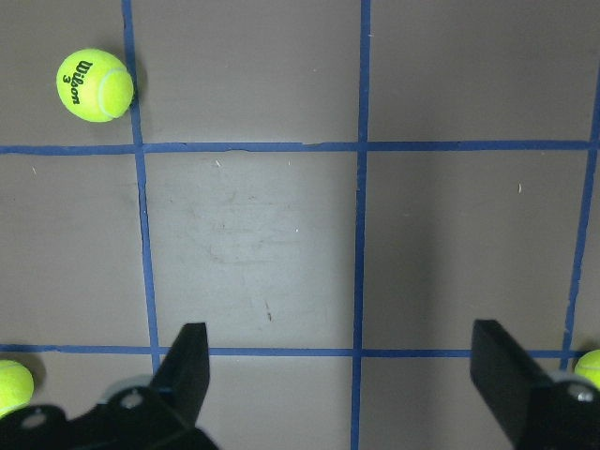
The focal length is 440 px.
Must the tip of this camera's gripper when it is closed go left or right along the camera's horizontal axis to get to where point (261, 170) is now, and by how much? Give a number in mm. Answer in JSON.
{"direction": "left", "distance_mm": 61}

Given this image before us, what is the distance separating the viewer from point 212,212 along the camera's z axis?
0.478 metres

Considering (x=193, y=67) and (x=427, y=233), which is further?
(x=427, y=233)

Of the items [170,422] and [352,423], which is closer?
[170,422]

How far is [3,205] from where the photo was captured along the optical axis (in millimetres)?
483

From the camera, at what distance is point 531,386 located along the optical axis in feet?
0.350

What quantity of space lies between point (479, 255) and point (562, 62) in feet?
0.693

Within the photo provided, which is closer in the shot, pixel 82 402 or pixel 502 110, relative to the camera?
pixel 502 110

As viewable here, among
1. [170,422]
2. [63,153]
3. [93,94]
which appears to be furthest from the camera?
[63,153]

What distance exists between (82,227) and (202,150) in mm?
162

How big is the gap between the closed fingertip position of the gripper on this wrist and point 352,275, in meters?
0.332

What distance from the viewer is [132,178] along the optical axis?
1.550 feet

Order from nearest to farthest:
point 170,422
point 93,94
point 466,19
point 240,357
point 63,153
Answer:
point 170,422 < point 93,94 < point 466,19 < point 63,153 < point 240,357

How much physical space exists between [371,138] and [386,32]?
10.4 cm

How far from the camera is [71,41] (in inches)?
17.46

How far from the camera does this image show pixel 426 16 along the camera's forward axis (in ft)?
1.407

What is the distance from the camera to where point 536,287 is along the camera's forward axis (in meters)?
0.486

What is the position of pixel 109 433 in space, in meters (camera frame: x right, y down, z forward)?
(-0.041, 0.043, 0.090)

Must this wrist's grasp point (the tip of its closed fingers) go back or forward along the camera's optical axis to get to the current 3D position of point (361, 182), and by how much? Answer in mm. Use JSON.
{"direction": "forward", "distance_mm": 307}

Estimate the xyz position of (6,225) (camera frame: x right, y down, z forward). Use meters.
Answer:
(-0.337, 0.002, 0.488)

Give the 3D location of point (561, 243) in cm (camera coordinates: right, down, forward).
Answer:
(27.4, 2.1, 47.4)

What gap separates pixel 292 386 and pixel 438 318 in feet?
0.621

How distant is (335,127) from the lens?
17.89 inches

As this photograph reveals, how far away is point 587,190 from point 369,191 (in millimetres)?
229

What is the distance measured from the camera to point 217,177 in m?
0.469

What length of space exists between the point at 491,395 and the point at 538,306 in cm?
41.8

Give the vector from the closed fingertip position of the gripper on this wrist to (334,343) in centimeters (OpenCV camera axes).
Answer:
(1.9, 10.0, 34.8)
